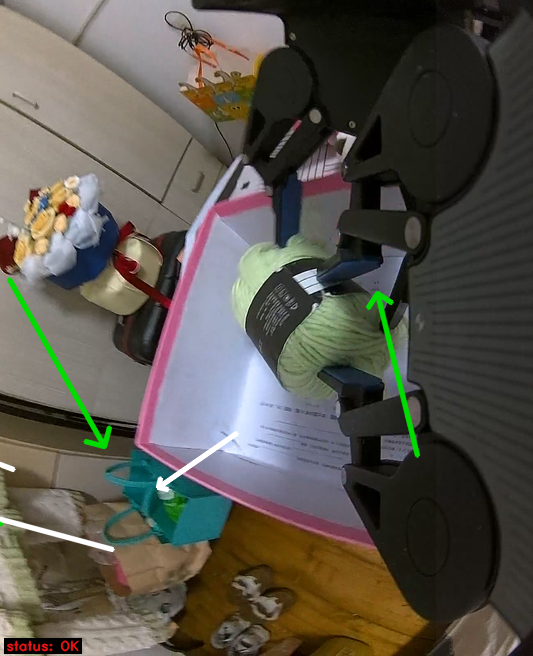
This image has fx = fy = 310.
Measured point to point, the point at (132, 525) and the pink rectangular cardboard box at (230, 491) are 83.8 cm apart.
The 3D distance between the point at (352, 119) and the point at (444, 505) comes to 13.6 cm.
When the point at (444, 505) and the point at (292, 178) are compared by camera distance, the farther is the point at (292, 178).
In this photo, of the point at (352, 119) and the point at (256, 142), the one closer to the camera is the point at (352, 119).
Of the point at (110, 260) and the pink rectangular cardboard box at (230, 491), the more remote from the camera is the point at (110, 260).
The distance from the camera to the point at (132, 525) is 72.1 cm.
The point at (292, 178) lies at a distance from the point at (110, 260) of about 57.0 cm.
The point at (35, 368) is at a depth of 64.3 cm.
